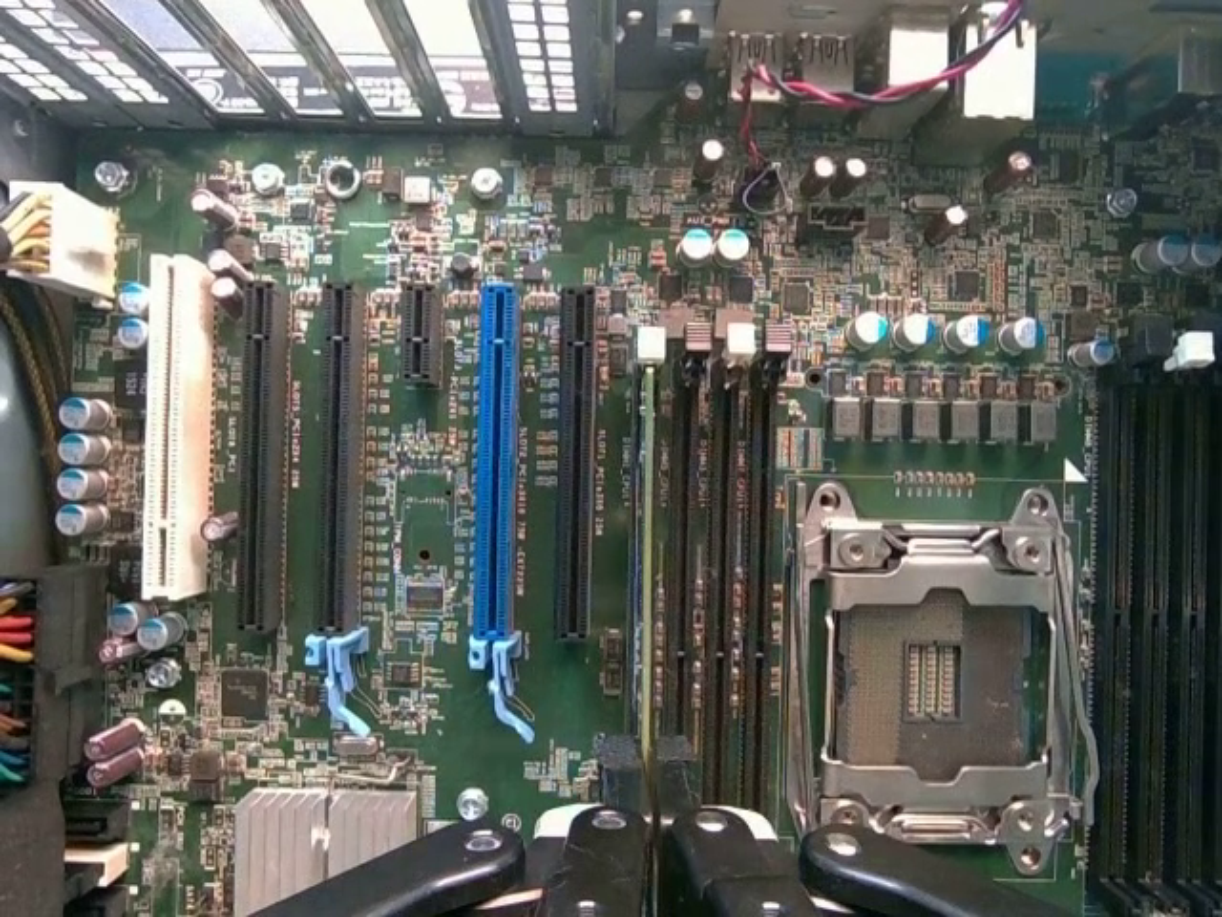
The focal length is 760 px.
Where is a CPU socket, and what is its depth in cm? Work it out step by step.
Pixel: (948, 625)
Endpoints: (933, 840), (942, 523)
Size in the image = √((942 − 933)² + (840 − 523)²) = 317 px
Physical size ≈ 8.3 cm
Depth = focal length × physical size ÷ size in the image = 760 × 8.3 ÷ 317 = 19.9 cm
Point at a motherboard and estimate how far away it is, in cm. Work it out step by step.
Pixel: (520, 453)
Endpoints: (81, 514), (1106, 510)
Size in the image = √((1106 − 81)² + (514 − 510)²) = 1025 px
Physical size ≈ 27.0 cm
Depth = focal length × physical size ÷ size in the image = 760 × 27.0 ÷ 1025 = 20.0 cm
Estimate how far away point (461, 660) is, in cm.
20.0
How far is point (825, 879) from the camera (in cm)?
8.3
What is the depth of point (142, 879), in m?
0.198
